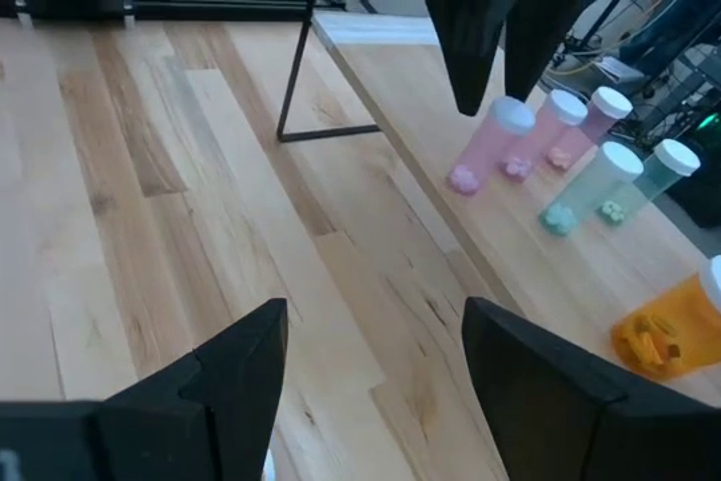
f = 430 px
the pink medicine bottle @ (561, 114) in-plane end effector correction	13 centimetres to the right; 4 centimetres up
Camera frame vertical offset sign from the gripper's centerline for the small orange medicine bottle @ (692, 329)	down
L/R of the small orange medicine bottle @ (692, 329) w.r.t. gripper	right
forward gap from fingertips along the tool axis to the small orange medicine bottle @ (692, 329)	8 centimetres
